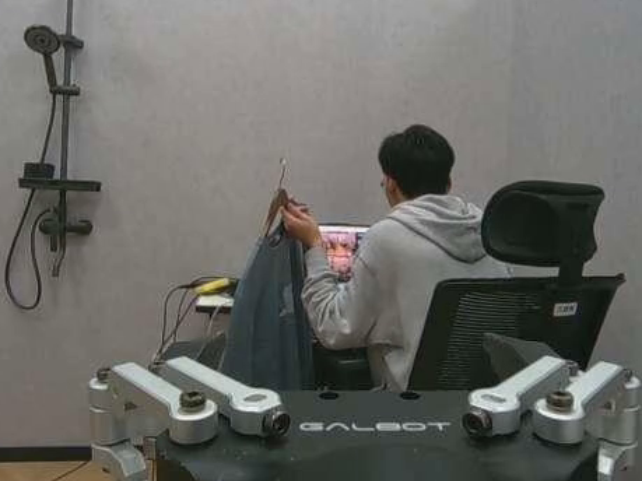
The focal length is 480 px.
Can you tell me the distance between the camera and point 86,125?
6.421ft

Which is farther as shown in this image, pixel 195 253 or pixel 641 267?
pixel 195 253

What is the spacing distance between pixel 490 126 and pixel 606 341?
1.063 meters

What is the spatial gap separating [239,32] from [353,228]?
95.7 cm

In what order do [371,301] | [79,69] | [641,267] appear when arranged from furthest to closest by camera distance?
1. [79,69]
2. [641,267]
3. [371,301]

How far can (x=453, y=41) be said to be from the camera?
6.963 feet

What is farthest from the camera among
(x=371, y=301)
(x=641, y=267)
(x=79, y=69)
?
(x=79, y=69)

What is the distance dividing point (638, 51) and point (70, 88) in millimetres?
2017

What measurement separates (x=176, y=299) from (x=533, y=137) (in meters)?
1.629

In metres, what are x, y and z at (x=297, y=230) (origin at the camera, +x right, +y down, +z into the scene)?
(-0.061, -0.030, 1.339)

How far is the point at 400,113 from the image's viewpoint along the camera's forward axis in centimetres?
211.2

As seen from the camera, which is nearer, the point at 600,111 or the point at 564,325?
the point at 564,325

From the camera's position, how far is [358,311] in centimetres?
121.2

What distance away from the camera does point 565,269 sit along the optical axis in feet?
2.961

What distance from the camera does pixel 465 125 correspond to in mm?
2150

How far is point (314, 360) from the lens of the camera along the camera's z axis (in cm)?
137.0

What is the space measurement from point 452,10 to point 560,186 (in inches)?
60.42

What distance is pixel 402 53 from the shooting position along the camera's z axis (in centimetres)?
209.6

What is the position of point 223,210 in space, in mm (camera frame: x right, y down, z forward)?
(-405, -129, 2045)

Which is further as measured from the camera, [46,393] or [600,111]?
[46,393]

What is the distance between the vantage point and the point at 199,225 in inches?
80.27

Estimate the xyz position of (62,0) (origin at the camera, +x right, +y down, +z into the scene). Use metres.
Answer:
(-1.043, -0.971, 1.909)

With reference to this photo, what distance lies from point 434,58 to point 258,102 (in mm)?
815
